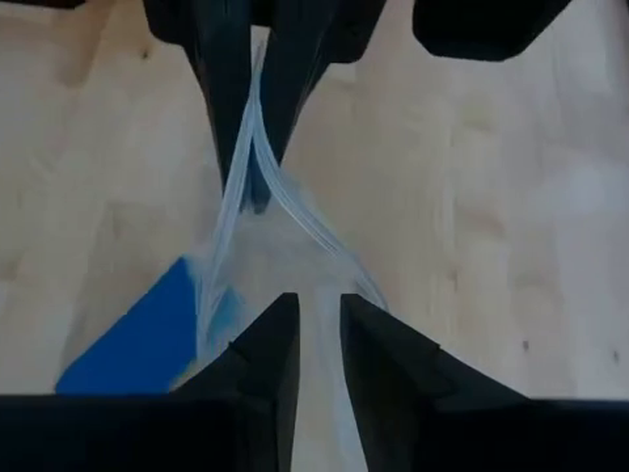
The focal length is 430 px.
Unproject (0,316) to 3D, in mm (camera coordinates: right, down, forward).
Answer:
(-192, 49, 243)

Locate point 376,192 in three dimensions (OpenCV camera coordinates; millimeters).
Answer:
(47, -34, 334)

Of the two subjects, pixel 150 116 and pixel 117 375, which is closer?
pixel 117 375

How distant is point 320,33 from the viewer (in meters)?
0.094

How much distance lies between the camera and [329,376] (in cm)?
27.6

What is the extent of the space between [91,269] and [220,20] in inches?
8.72

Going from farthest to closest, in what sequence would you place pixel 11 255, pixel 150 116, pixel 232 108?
1. pixel 150 116
2. pixel 11 255
3. pixel 232 108

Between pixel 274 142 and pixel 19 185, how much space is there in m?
0.263

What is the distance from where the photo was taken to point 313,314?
0.946ft

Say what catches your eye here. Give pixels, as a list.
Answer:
- film (239, 180)

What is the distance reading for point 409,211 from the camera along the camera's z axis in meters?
0.334

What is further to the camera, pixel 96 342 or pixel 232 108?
pixel 96 342

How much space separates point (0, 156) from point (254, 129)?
278 millimetres

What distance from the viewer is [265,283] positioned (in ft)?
0.944

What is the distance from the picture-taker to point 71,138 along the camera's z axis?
0.963 ft

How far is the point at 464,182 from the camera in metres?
0.356

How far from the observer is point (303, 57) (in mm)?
94

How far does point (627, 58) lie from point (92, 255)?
53.3 centimetres
